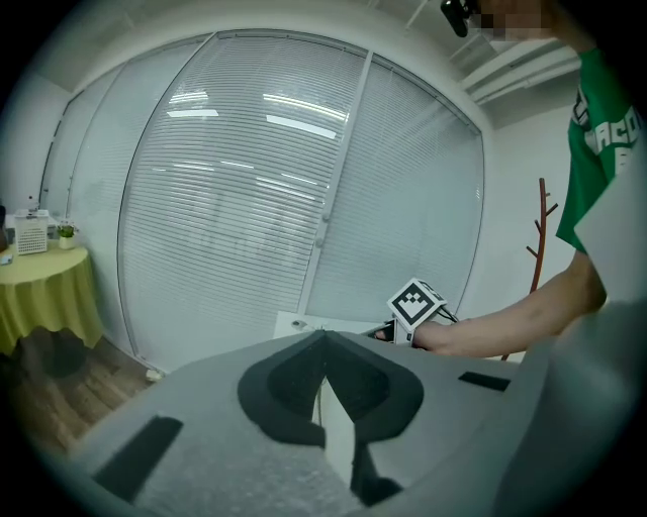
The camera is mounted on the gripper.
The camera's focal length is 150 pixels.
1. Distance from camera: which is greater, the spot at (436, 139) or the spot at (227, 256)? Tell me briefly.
Probably the spot at (436, 139).
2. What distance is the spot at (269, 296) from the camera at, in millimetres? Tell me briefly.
Maybe 622 mm.
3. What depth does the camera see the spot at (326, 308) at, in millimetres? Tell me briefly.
Around 683 mm.
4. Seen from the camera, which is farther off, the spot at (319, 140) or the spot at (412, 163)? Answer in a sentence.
That would be the spot at (412, 163).
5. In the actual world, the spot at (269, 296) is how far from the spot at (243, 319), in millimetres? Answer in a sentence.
I'd say 175 mm.
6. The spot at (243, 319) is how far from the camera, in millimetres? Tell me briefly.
Around 617 mm.
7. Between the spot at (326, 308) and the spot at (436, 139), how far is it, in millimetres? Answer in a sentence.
My estimate is 1158 mm.
